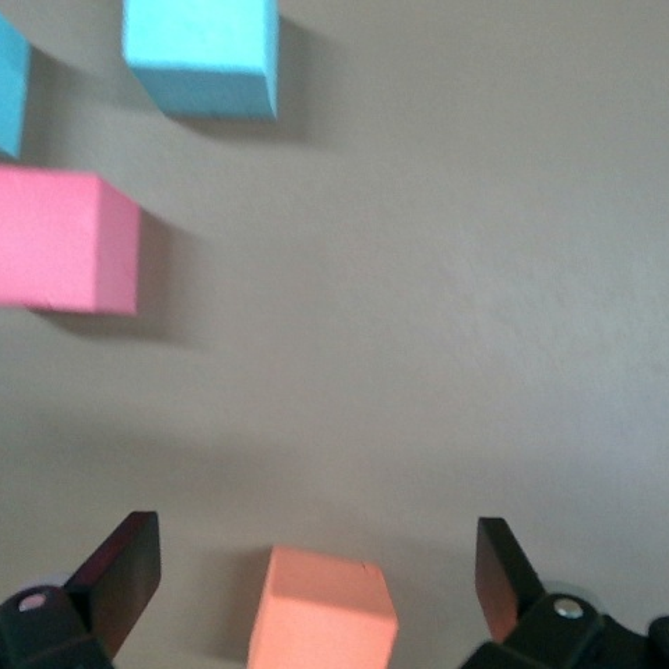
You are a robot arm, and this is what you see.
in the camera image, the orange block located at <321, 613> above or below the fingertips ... Below.
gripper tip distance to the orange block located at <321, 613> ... 106 millimeters.
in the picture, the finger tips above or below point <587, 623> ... Above.
